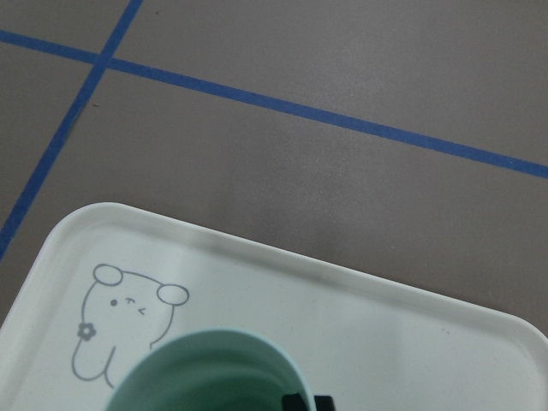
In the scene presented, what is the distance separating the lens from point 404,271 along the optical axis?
9.87 inches

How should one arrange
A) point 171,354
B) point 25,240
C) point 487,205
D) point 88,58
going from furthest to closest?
point 88,58, point 487,205, point 25,240, point 171,354

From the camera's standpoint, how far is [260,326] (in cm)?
23.1

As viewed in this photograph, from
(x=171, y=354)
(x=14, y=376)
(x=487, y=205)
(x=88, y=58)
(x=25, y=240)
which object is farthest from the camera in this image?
(x=88, y=58)

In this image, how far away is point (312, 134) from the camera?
284 millimetres

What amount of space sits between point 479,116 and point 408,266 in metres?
0.132

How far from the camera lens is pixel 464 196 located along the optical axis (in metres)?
0.271

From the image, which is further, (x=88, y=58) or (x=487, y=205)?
(x=88, y=58)

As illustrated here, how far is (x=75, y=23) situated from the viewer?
0.311m

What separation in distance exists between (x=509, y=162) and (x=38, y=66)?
35.3 centimetres

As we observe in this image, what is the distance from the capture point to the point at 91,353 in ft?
0.730

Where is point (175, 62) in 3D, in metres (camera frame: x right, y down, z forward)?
(-0.076, -0.108, 0.301)

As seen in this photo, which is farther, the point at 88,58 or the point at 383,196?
the point at 88,58

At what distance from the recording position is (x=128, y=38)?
0.308 meters

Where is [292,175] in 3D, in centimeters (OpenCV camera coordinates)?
(1.2, -2.0, 27.2)

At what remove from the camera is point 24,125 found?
27.7 cm

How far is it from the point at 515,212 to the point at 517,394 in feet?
0.377

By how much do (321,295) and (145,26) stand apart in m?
0.247

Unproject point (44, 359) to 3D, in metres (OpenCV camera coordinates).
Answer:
(-0.129, 0.087, 0.220)

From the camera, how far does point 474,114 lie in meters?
0.296

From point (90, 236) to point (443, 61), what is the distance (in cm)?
29.0

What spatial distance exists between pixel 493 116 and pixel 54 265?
1.049 ft

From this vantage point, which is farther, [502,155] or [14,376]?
[502,155]
